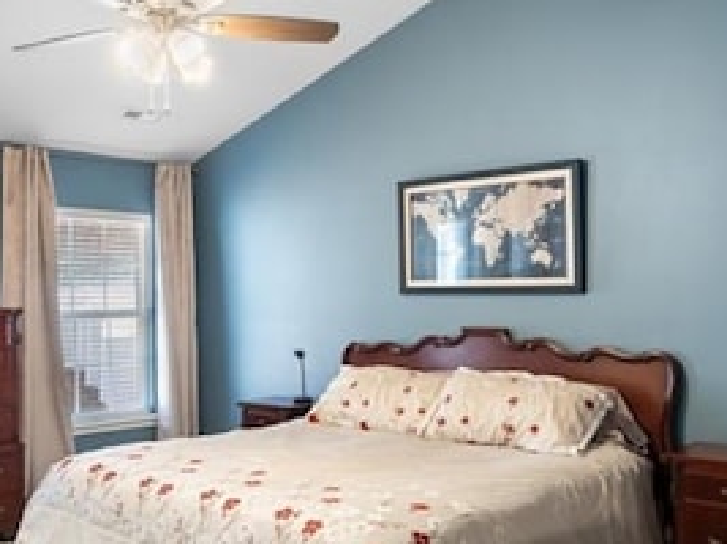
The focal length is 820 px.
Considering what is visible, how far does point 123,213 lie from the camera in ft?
19.0

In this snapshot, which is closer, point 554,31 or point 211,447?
point 211,447

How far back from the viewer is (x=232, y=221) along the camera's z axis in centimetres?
585

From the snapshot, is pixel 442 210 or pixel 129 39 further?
pixel 442 210

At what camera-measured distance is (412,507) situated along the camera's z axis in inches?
103

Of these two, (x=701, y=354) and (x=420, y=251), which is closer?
(x=701, y=354)

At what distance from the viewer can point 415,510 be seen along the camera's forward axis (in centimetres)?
259

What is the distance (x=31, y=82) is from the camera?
4.52 m

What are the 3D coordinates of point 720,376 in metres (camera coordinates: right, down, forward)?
(1.54, 0.47, 3.79)

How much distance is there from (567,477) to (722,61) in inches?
76.5

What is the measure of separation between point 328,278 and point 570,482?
96.1 inches

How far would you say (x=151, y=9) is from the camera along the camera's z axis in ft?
8.69

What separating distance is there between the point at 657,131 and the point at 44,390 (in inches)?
152

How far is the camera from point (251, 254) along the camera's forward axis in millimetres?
5724

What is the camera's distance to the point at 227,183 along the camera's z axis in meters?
5.89

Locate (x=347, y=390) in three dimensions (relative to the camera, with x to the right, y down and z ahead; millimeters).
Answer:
(-106, 658, 4510)

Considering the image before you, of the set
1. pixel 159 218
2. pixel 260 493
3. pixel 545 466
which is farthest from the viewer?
pixel 159 218

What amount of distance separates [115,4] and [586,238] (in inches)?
101

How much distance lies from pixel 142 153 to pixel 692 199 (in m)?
3.64

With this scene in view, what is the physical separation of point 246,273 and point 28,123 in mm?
1749

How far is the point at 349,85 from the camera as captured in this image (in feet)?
16.9

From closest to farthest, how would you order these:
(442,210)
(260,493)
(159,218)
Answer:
(260,493), (442,210), (159,218)

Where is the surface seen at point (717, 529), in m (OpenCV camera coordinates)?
(1.35, 1.00, 3.31)
